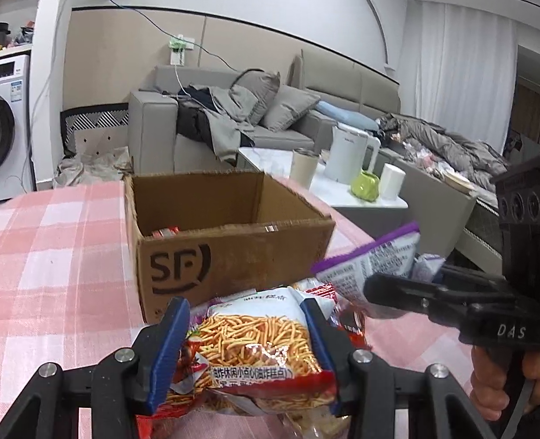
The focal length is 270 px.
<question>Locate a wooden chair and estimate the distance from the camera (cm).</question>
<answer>This image doesn't seem to have a wooden chair in it.</answer>
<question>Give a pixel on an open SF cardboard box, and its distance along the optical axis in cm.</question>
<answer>(225, 261), 27.4 centimeters</answer>
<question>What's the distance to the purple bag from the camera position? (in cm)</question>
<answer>Around 17.7 centimeters.</answer>
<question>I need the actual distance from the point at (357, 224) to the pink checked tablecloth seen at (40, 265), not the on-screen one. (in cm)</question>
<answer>106.8 centimeters</answer>
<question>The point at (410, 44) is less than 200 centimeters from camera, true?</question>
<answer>No.</answer>
